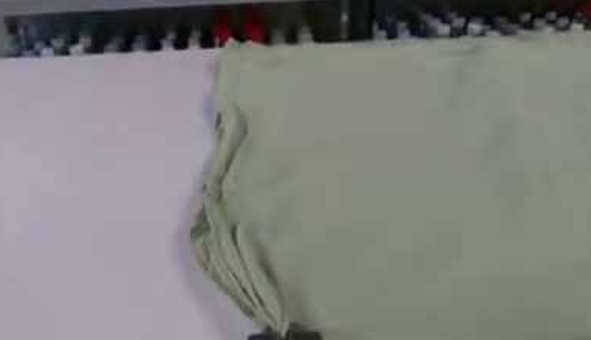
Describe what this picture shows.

A light green piece of fabric with a bunched, folded edge lies on a pale surface, with dark gripper tips at the bottom and a row of blurry small items along the top.

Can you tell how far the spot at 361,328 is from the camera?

0.271 meters

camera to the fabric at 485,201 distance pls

0.362 meters

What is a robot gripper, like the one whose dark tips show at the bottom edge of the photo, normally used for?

It is normally used for grasping and moving objects.

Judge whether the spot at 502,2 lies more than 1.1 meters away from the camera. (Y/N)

Y

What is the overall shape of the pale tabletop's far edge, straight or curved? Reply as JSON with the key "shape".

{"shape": "straight"}

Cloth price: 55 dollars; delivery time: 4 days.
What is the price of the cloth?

The cloth costs 55 dollars.

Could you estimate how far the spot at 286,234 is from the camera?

0.329 meters

